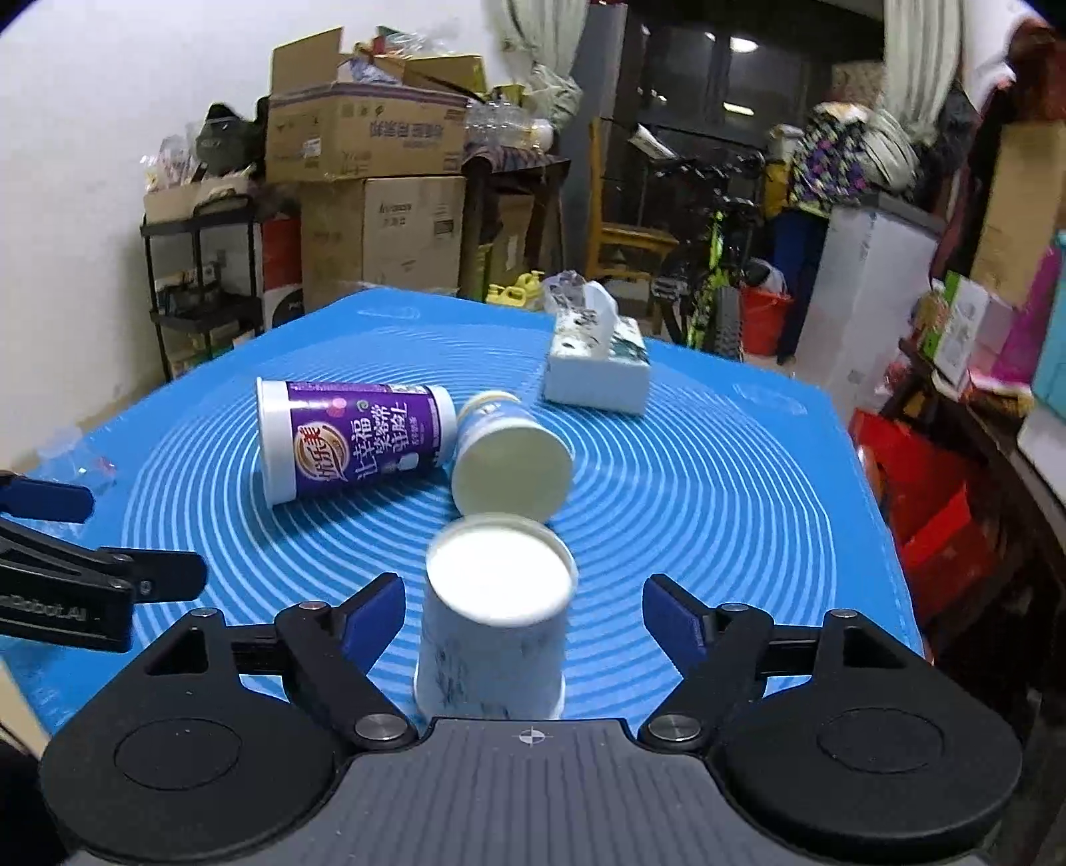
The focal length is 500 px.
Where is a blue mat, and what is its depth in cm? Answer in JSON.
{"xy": [765, 466], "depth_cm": 39.6}
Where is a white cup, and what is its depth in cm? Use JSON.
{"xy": [493, 632], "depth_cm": 15.0}
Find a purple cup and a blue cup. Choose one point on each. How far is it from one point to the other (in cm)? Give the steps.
Purple cup: at (352, 439), depth ~ 27.6 cm
Blue cup: at (509, 457), depth ~ 27.3 cm
Gap across the image ~ 9.2 cm
Depth gap = 27.6 - 27.3 = 0.3 cm
Straight-line distance = sqrt(gap across the image**2 + depth gap**2) = sqrt(9.2**2 + 0.3**2) = 9.2 cm
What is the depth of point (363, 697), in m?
0.06
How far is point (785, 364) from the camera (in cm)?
196.3
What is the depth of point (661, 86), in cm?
235.1
